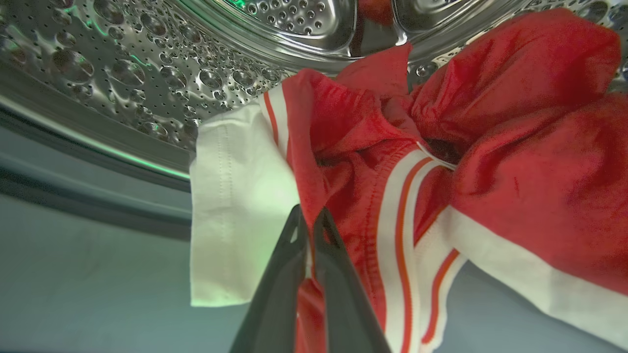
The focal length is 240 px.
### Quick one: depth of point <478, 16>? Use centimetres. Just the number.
23.5

